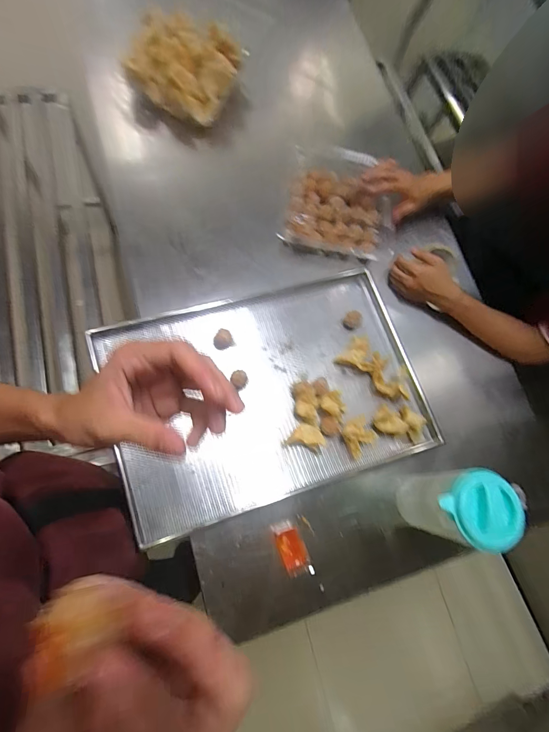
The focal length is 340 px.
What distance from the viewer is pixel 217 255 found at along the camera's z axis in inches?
31.05

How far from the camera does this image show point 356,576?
623 millimetres

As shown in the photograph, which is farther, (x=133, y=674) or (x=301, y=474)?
(x=301, y=474)

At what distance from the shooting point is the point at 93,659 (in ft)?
0.306

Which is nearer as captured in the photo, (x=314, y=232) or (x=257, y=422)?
(x=257, y=422)

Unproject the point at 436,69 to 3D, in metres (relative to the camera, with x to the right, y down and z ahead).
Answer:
(0.700, -1.276, 1.629)

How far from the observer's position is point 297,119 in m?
1.166

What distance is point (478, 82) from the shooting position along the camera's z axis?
173.9cm

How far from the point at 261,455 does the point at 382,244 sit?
534 mm

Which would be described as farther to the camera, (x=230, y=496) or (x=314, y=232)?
(x=314, y=232)

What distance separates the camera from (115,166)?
1.407 meters

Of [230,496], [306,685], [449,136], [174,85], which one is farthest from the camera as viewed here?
[449,136]

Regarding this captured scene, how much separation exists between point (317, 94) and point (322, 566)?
4.326ft

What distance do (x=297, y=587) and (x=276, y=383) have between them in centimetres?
39.3

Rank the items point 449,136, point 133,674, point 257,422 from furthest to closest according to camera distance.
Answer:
point 449,136 → point 257,422 → point 133,674

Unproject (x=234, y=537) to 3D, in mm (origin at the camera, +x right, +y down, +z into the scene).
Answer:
(-74, 321, 609)

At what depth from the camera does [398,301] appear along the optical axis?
0.875 metres

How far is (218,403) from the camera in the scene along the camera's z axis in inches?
8.79

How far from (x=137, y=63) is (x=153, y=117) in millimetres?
103

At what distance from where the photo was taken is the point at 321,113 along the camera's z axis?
3.864 feet

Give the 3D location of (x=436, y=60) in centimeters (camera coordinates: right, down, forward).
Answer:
(68.6, -129.3, 160.4)

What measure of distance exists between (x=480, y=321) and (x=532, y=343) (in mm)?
156

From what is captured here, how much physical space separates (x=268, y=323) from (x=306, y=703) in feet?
6.885
